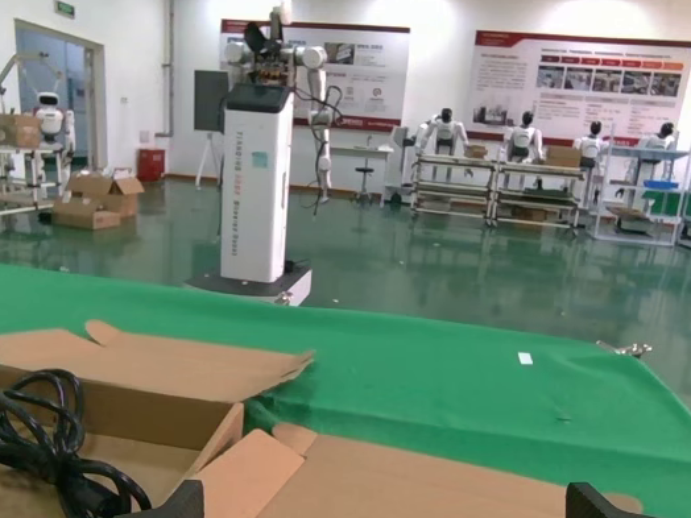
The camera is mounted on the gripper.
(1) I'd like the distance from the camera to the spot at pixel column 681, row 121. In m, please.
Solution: 6.308 metres from the camera.
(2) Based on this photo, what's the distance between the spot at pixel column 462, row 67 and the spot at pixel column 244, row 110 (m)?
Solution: 4.878 metres
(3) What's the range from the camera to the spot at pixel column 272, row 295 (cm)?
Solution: 243.2 centimetres from the camera.
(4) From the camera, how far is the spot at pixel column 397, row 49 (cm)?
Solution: Depth: 662.9 centimetres.
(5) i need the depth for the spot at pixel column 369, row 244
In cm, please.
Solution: 479.8 centimetres, roughly.
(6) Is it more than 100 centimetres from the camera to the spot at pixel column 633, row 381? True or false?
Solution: False.
